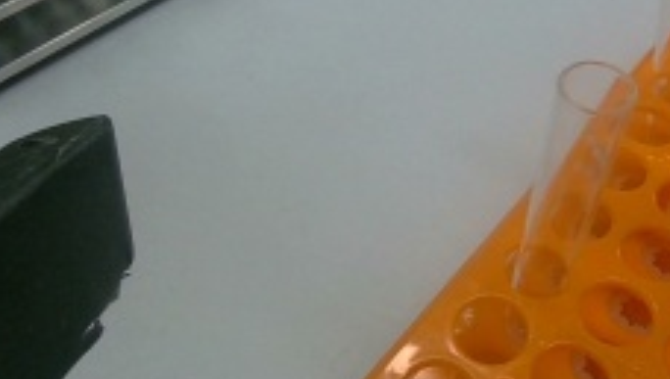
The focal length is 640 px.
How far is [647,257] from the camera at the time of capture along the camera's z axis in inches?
6.57

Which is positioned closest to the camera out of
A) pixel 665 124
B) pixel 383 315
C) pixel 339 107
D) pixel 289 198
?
pixel 665 124

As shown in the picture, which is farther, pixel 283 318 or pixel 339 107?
pixel 339 107

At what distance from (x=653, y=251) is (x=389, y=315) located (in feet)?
0.30

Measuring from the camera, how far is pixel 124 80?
34.2 cm

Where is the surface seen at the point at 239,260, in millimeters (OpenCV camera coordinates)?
(-36, 26, 251)

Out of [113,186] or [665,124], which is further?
[665,124]

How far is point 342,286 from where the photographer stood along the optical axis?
23.4 cm

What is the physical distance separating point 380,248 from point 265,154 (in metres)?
0.07

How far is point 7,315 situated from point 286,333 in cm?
16.4

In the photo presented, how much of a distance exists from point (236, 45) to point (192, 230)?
0.13 metres

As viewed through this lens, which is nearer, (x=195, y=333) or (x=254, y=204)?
(x=195, y=333)

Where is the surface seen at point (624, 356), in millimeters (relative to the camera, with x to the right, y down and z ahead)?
(68, 40, 148)

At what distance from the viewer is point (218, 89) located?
324 mm

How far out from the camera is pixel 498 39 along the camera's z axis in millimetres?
317

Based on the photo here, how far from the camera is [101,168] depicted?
0.08 m

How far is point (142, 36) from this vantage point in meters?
0.37

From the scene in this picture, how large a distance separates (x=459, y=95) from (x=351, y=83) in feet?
0.18

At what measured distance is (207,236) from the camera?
26.1 cm

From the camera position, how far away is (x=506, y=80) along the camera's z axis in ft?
0.96

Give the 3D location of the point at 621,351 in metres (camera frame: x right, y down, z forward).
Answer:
(0.068, 0.038, 0.149)

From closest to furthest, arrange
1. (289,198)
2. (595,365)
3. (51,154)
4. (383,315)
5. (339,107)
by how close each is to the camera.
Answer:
(51,154) < (595,365) < (383,315) < (289,198) < (339,107)

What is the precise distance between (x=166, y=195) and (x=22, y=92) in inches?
5.02
